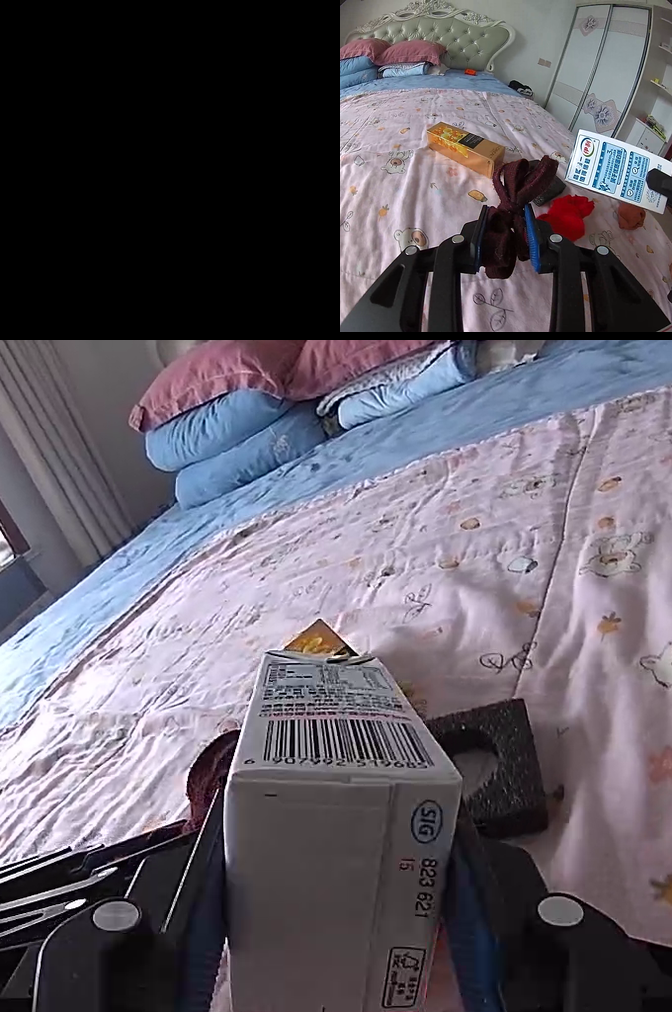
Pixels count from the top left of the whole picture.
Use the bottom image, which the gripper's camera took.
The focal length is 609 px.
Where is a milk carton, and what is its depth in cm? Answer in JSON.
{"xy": [338, 836], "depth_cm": 9.2}
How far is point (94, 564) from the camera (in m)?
2.263
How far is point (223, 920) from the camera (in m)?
0.093
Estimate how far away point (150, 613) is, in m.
0.848
